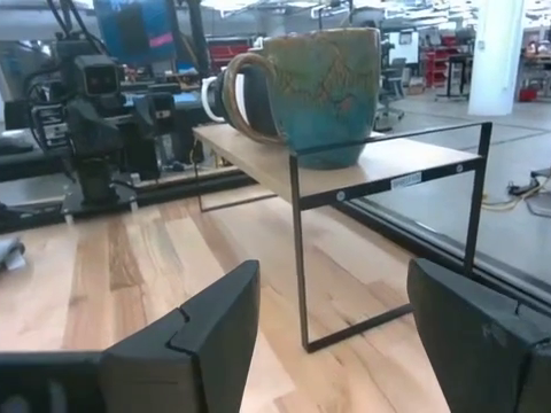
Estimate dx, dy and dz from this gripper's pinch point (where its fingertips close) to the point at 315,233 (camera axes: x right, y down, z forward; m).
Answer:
(0.043, 0.022, 0.451)

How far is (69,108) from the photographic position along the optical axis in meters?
0.511

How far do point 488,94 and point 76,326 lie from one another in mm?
5372

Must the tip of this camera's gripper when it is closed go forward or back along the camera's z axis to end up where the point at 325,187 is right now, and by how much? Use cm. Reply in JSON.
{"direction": "forward", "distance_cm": 18.9}

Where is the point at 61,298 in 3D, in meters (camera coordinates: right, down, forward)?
(-0.251, 0.109, 0.450)

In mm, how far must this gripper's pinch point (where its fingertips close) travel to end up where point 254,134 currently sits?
222

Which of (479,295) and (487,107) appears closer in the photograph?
(479,295)

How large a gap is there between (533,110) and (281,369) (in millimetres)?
6103

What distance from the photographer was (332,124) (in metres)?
0.308

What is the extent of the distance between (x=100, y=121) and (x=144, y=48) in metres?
0.638

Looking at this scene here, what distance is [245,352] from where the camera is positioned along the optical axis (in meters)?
0.088

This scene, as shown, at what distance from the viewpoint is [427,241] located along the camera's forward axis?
46.8cm

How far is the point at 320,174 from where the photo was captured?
325 millimetres

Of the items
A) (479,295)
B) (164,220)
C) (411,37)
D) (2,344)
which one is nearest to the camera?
(479,295)

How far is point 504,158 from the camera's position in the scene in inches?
143.45

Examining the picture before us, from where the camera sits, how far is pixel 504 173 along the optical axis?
3.214 meters

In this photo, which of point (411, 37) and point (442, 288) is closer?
point (442, 288)

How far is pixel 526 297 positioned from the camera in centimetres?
35.3

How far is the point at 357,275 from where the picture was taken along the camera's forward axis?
442 mm

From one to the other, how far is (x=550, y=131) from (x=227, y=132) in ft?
16.204

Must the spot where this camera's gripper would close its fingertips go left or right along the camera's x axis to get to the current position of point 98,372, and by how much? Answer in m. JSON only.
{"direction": "left", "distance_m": 0.035}

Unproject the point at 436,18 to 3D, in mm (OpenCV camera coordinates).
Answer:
(2142, -2490, 4791)

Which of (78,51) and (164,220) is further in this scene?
(164,220)

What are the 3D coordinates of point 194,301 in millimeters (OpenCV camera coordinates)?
(-17, 20, 79)

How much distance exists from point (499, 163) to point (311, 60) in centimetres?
389.4

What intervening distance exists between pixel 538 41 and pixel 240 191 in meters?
5.371

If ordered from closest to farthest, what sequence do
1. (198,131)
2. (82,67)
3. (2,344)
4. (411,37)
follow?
(2,344) → (82,67) → (198,131) → (411,37)
